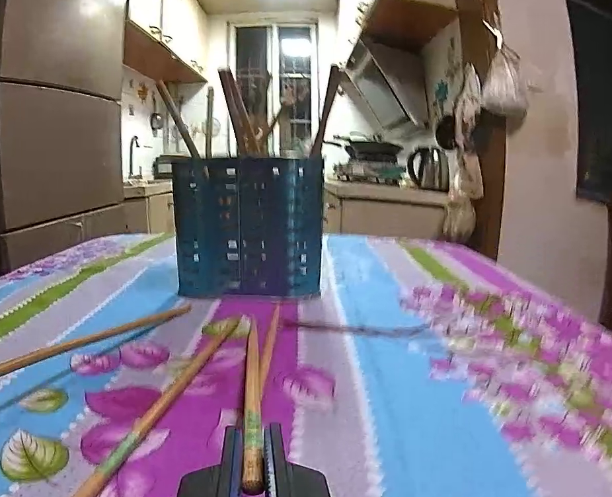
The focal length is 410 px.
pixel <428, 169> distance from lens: 1765 millimeters.
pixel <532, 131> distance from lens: 1319 millimeters.
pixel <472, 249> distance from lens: 1506 millimeters.
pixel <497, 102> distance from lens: 1250 millimeters.
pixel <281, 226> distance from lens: 383 millimeters.
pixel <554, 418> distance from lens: 196 millimeters.
